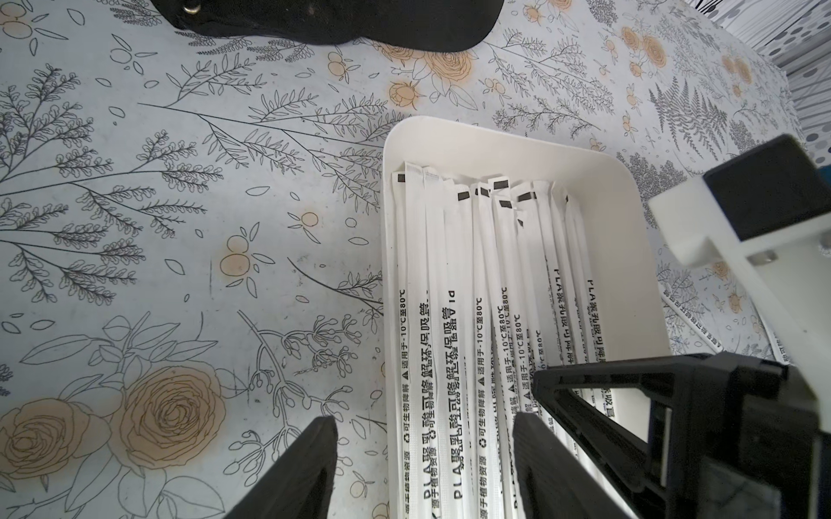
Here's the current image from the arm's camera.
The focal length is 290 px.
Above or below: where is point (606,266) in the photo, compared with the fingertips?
above
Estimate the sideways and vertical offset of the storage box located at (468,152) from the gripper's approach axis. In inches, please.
1.2 in right, 2.5 in up
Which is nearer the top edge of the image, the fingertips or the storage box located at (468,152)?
the storage box located at (468,152)
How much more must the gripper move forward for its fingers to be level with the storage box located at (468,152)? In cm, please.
approximately 12.4 cm
